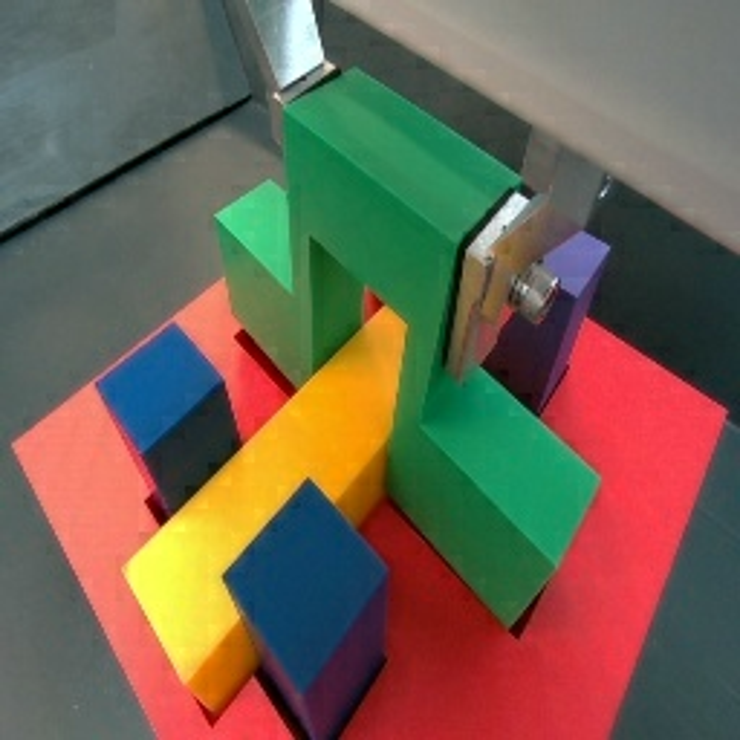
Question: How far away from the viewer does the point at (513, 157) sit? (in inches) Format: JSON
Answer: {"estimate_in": 12.3}

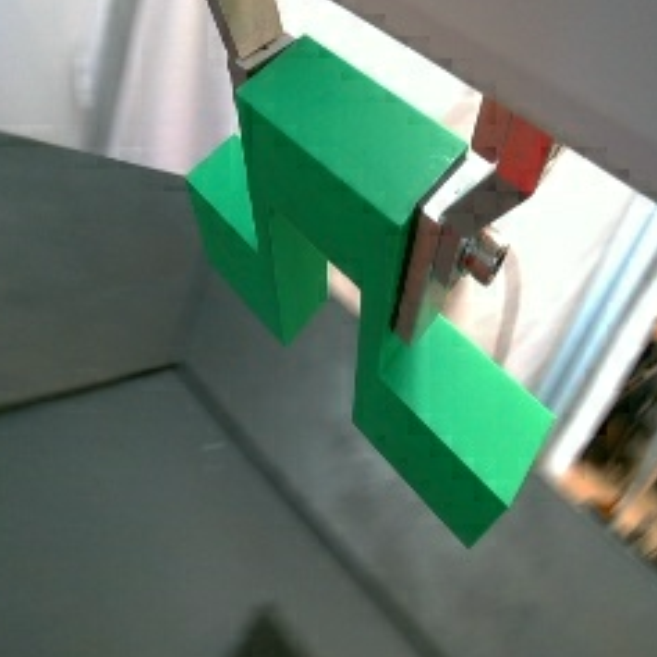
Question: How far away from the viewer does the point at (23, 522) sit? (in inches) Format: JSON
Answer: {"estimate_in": 13.1}

